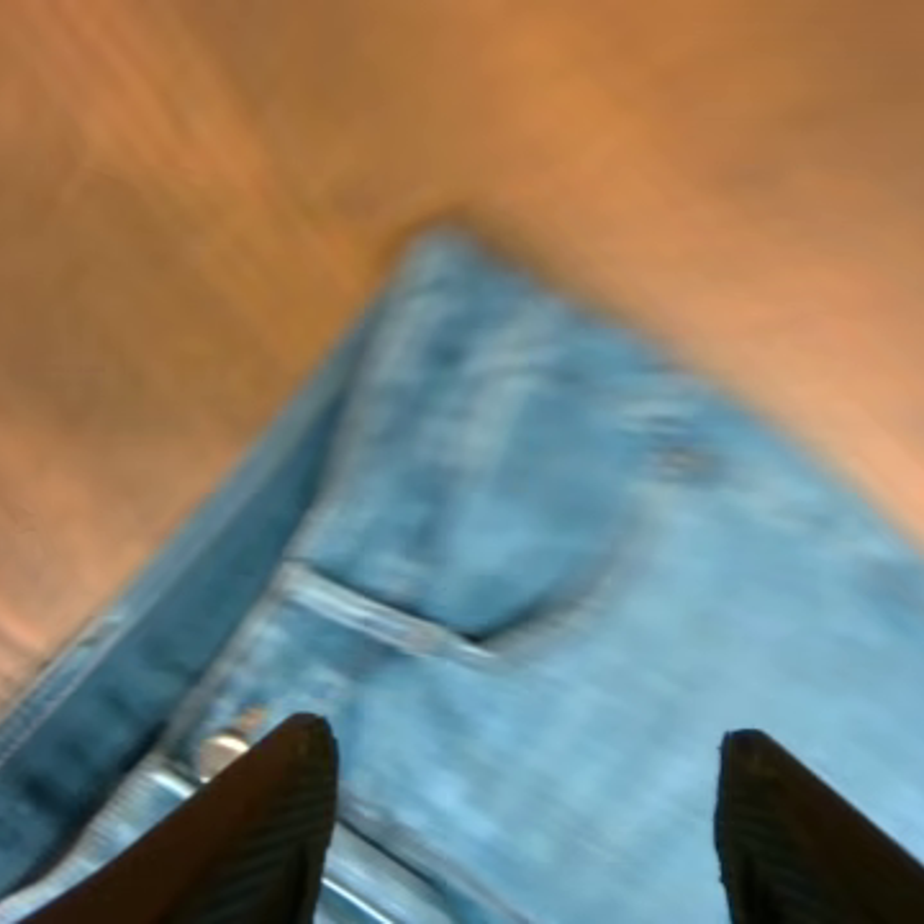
gripper pushed 10cm where it points... still short of the denim? True or false?
True

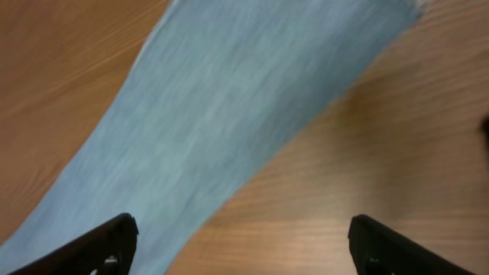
gripper pushed 8cm where it points... still short of the denim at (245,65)? True or false?
True

